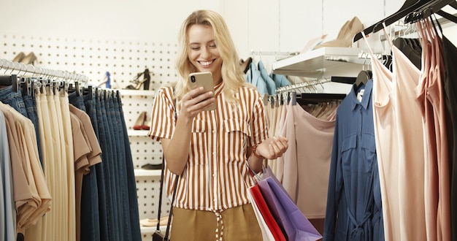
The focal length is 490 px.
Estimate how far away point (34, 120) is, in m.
1.876
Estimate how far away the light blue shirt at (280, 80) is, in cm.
369.1
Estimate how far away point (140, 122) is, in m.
5.031
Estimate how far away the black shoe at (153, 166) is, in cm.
496.1
